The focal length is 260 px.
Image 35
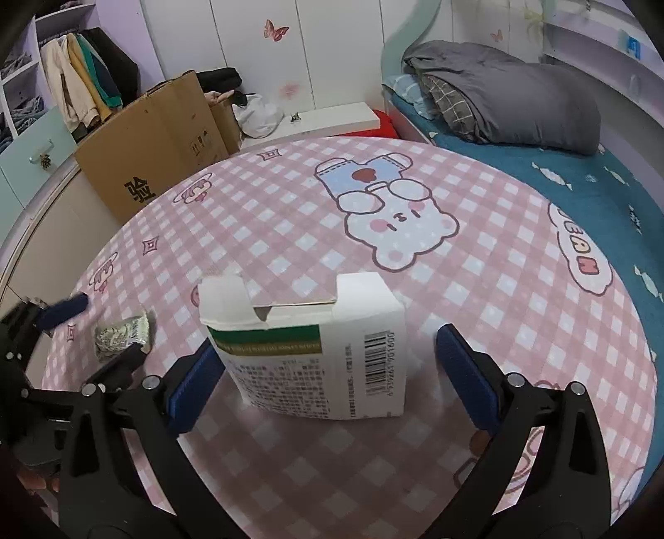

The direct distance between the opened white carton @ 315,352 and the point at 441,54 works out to 125.1 centimeters.
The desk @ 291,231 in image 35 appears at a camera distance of 17.7 centimeters.
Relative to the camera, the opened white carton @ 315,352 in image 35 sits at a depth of 8.3 centimeters.
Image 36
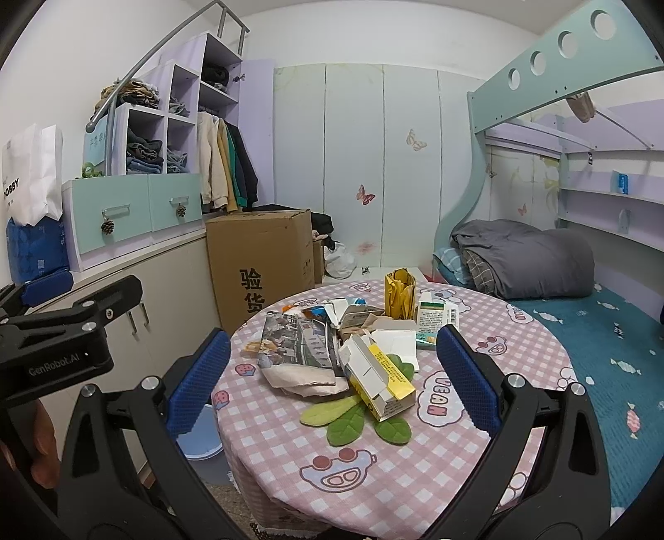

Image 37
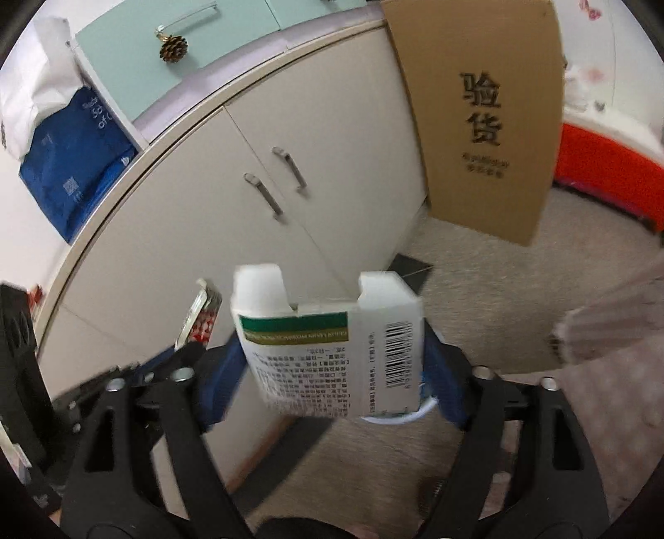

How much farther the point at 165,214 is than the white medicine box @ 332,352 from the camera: 20.7 centimeters.
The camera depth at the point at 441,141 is 68.3 centimeters.
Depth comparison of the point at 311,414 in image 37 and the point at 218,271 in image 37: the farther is the point at 218,271 in image 37.
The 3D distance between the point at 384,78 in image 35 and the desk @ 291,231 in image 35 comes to 131.6 centimeters.
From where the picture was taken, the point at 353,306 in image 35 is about 8.5 centimeters away.
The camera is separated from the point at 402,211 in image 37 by 83.3 centimeters.
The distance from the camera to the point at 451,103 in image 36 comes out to 141.8 centimeters.
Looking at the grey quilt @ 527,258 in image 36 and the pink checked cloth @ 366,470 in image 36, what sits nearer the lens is the pink checked cloth.
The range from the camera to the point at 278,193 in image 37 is 43.9 centimeters.
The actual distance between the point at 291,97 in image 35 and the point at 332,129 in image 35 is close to 36.9 centimeters.
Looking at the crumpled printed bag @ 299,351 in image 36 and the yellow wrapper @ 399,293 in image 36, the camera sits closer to the crumpled printed bag.
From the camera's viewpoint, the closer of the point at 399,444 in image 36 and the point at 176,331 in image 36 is the point at 399,444 in image 36.
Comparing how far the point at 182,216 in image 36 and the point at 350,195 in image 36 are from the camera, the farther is the point at 350,195 in image 36.
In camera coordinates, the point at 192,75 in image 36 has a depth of 96.4 centimeters.
